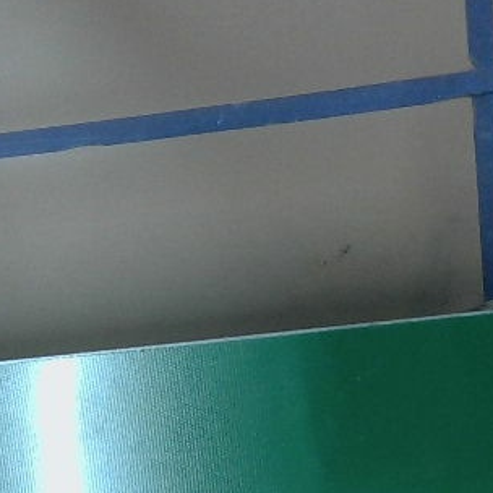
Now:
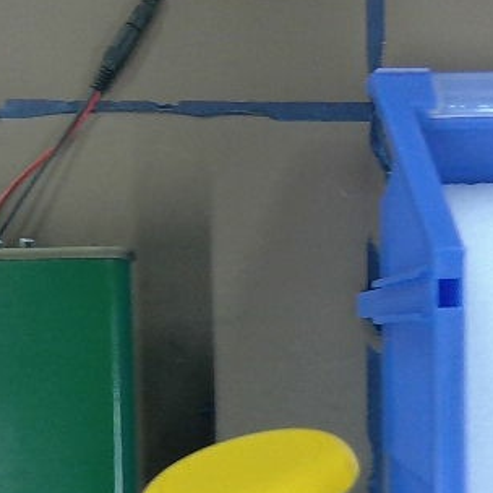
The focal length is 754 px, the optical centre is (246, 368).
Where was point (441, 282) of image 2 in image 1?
out of view
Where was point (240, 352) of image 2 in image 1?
out of view
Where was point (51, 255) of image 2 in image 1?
out of view
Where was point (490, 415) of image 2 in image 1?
out of view
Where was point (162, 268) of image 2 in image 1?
out of view
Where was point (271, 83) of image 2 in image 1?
out of view
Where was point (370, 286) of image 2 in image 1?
out of view
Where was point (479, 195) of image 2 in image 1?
out of view
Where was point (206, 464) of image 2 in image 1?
out of view
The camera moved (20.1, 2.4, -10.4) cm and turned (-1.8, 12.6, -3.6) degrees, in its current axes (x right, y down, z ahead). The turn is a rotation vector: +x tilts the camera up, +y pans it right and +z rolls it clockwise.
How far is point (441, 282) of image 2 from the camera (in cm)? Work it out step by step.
Match in image 1: out of view, so can't triangulate
Depth ≈ 27.4 cm
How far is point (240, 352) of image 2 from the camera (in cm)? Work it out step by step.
Match in image 1: out of view, so can't triangulate
Depth ≈ 40.7 cm
